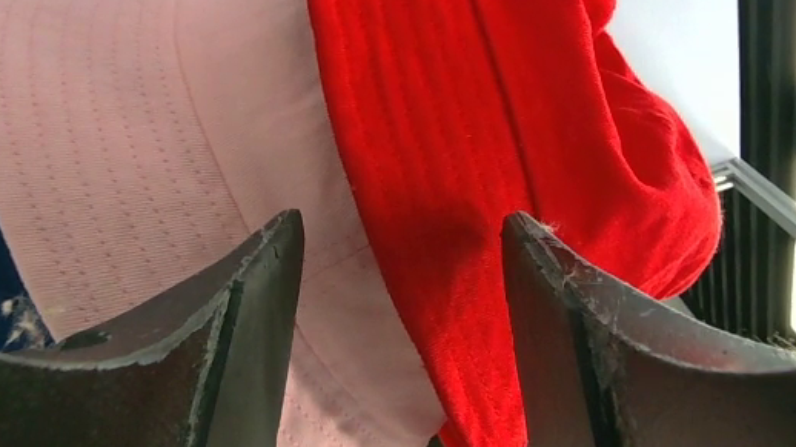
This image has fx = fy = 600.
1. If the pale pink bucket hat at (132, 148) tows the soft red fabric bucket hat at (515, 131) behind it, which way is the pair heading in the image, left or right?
Left.
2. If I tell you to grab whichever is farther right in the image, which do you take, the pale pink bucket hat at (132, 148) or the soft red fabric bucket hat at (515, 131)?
The soft red fabric bucket hat.
